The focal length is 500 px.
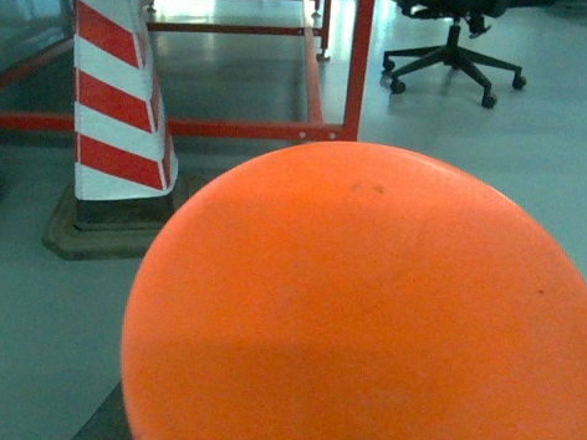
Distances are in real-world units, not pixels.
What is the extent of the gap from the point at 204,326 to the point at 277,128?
4.363 ft

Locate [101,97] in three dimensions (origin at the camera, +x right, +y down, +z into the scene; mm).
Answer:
(-391, -249, 995)

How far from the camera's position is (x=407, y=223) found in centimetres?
7.4

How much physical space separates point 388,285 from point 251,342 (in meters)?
0.021

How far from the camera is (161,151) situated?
107.1 centimetres

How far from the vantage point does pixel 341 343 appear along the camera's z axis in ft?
0.233

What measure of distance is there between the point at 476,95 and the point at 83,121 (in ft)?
5.688

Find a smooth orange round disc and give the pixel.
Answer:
(371,330)

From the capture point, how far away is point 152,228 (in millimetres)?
1120

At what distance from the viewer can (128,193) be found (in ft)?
3.539

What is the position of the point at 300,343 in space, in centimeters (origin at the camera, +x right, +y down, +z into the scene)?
(0.1, 1.8, 7.1)

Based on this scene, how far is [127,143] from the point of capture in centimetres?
103.8

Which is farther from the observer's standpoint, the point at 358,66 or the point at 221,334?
the point at 358,66

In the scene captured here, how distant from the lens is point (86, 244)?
1063 millimetres

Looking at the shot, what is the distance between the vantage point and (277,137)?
1.391 metres

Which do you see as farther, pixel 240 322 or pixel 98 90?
pixel 98 90

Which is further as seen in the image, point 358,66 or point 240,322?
point 358,66

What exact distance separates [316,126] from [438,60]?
1101 mm
